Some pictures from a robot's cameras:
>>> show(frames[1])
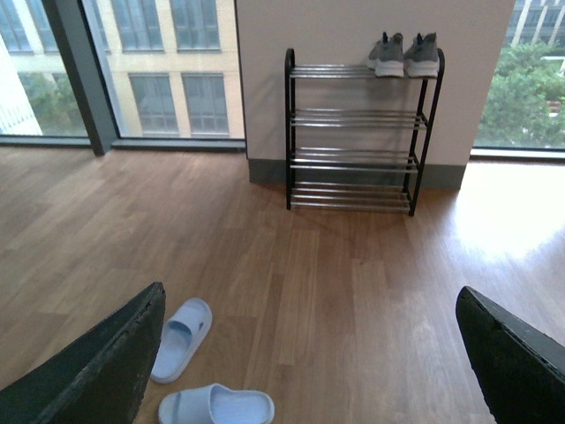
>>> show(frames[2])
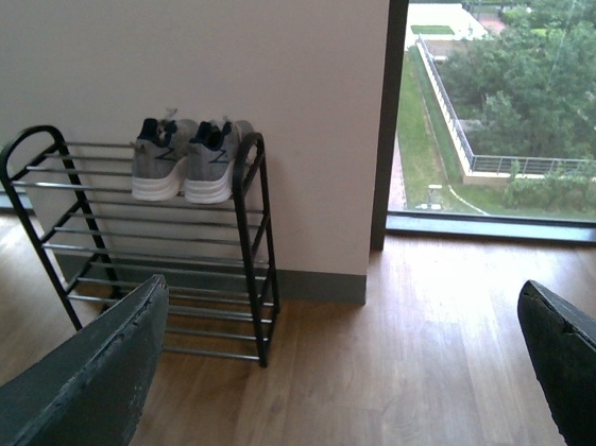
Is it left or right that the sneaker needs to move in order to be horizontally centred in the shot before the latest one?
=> left
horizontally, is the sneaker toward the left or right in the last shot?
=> left
